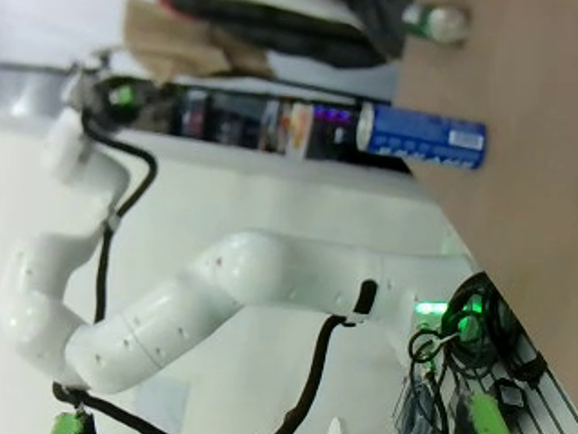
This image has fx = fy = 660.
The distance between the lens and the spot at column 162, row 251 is 1683 millimeters.
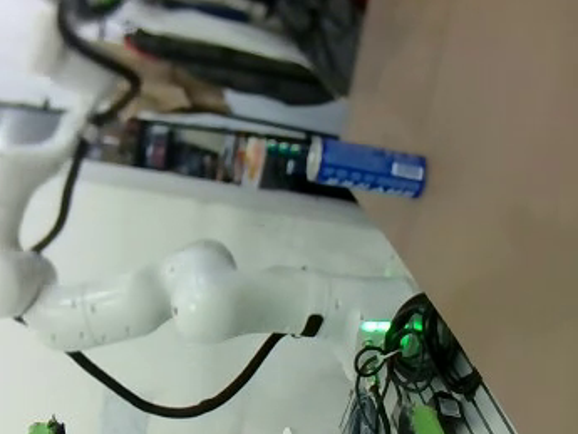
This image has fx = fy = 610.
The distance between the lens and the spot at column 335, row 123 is 1731 millimeters.
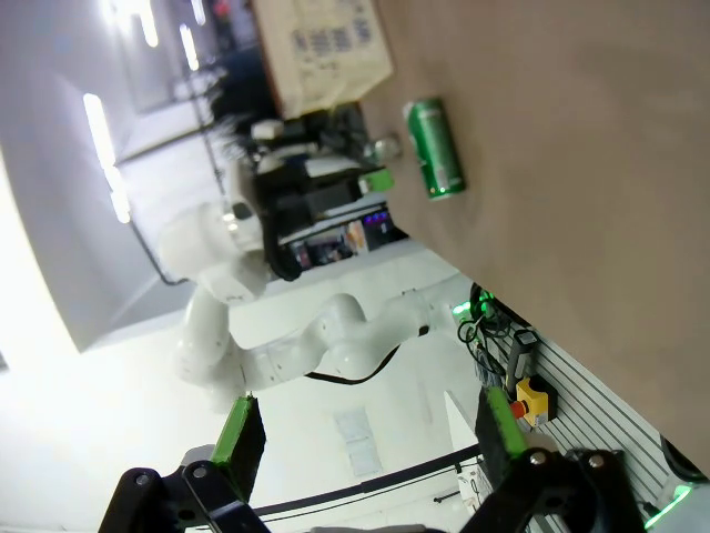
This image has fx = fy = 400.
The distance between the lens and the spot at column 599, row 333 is 312 millimeters.
